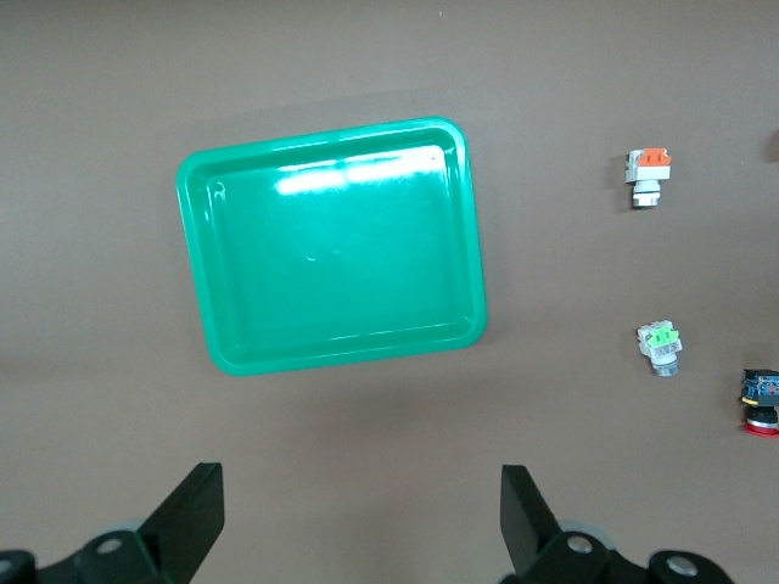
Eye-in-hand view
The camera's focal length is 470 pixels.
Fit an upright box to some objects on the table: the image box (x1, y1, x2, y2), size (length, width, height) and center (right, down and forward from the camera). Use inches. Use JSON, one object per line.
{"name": "white orange connector", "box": [626, 148, 672, 208], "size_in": [2.4, 1.6, 1.1], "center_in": [11.5, -5.1, 21.1]}
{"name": "white green connector", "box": [638, 320, 683, 377], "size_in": [2.6, 1.7, 1.0], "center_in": [12.7, 2.7, 22.1]}
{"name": "green plastic tray", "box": [176, 118, 487, 375], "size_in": [13.0, 10.3, 1.1], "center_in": [-2.6, -1.9, 21.9]}

